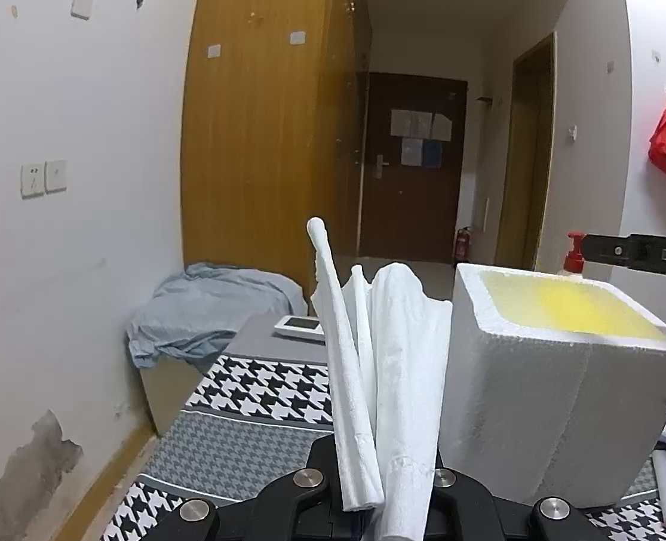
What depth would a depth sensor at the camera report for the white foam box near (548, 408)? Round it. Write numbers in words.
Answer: nineteen centimetres
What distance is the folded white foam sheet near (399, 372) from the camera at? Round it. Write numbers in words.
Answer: nine centimetres
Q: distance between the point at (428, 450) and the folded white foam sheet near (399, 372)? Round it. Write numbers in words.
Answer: two centimetres
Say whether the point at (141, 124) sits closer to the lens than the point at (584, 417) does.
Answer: no
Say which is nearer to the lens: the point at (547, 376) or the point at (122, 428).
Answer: the point at (547, 376)
